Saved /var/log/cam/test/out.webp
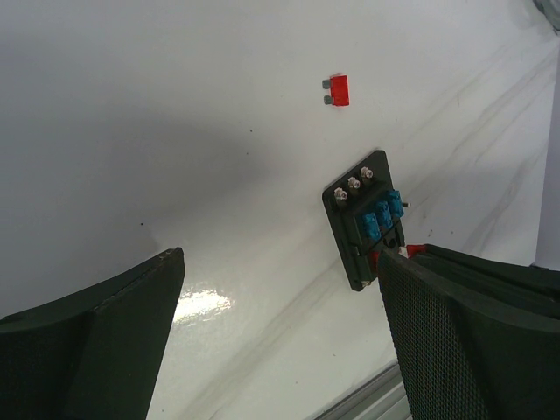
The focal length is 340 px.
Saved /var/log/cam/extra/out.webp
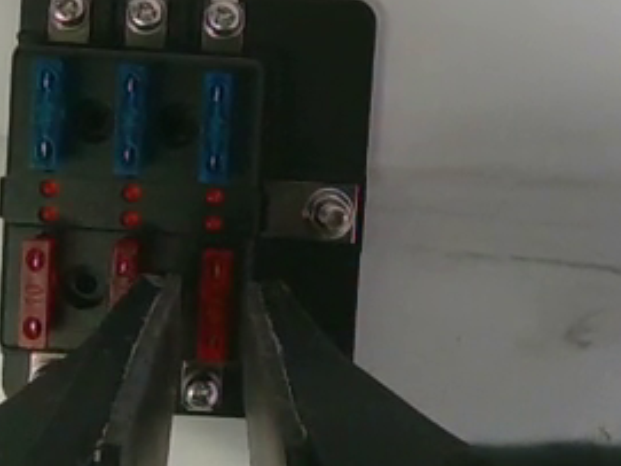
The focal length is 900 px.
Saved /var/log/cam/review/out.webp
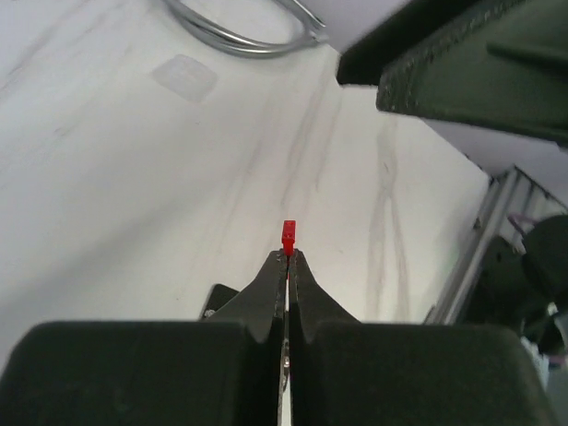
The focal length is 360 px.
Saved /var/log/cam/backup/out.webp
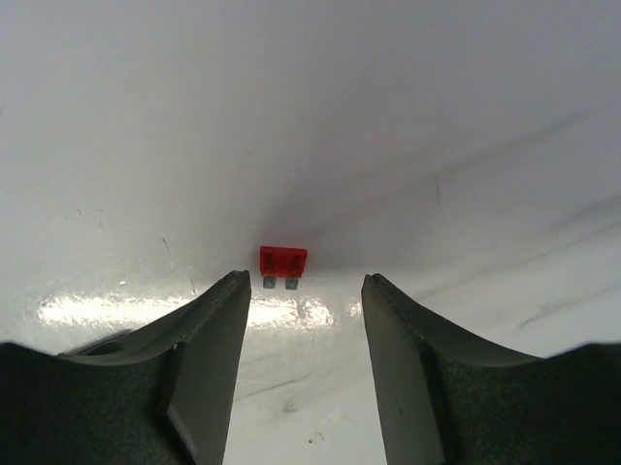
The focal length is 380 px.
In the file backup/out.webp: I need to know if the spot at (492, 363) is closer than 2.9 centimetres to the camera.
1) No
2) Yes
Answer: 1
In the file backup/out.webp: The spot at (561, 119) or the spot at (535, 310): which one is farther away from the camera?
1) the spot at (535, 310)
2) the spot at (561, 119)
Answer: 1
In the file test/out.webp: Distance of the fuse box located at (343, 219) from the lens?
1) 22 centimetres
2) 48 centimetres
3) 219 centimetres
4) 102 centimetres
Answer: 1
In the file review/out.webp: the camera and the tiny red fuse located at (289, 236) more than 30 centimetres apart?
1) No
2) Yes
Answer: 1
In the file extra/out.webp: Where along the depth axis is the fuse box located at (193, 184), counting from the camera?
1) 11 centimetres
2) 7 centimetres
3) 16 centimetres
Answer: 3
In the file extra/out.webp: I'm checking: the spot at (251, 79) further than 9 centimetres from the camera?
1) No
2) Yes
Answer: 2
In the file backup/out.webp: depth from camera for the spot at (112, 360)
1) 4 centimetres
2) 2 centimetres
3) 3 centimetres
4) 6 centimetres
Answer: 4
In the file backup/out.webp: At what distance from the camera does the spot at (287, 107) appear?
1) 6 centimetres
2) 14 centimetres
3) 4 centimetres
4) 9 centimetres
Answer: 2
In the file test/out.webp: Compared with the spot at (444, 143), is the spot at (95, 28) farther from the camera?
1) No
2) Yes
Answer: 1
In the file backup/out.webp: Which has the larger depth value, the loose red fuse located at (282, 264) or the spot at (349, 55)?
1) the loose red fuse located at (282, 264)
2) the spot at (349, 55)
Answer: 1
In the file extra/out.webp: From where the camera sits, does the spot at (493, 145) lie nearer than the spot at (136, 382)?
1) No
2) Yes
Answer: 1
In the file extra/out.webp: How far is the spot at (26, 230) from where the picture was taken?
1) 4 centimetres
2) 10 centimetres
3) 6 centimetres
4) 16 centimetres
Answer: 4
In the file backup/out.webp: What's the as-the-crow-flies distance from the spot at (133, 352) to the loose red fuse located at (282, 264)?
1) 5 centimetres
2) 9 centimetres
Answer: 2
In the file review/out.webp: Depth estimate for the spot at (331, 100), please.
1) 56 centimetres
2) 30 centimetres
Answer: 1
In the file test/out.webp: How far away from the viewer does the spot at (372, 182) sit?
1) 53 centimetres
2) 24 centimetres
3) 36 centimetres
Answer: 2
